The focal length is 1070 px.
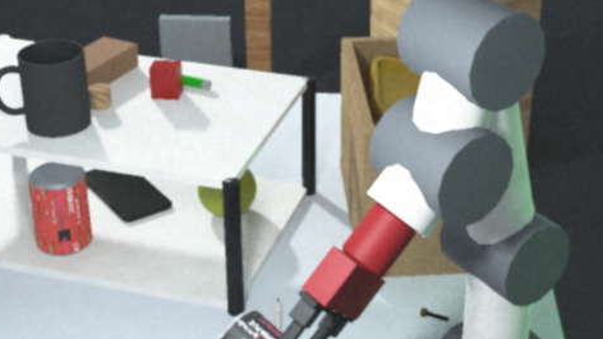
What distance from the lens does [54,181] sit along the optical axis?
1.419 metres

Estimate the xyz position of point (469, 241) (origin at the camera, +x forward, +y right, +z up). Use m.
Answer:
(1.151, 0.181, -0.077)

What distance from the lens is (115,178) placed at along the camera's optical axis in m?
1.627

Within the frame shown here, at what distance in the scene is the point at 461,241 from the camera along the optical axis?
1.161m

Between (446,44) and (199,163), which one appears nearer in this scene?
(446,44)

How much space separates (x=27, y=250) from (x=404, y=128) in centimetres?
66.6

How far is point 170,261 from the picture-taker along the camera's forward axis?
1450 millimetres

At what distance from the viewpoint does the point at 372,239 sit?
1024mm

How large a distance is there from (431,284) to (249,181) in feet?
0.970

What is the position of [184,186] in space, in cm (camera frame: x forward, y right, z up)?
(162.1, -17.5, -2.5)

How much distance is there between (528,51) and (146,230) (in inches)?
27.86

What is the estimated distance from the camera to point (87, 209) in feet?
4.789

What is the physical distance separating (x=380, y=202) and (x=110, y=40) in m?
0.667

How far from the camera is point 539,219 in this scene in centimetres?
113.2

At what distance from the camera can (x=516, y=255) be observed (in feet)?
3.631
